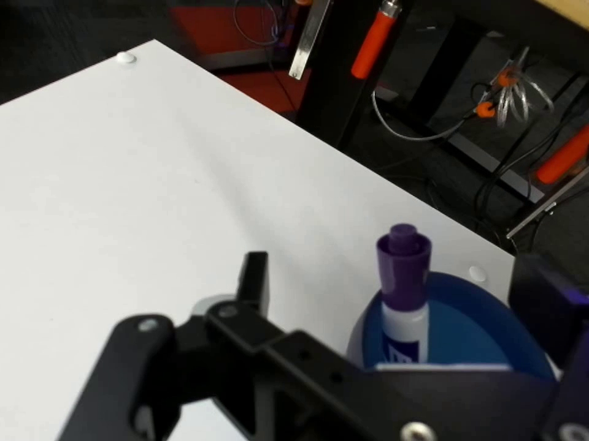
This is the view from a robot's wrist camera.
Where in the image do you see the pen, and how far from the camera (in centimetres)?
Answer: 404,282, 14.5 cm
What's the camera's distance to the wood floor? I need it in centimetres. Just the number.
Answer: Wood floor not visible.
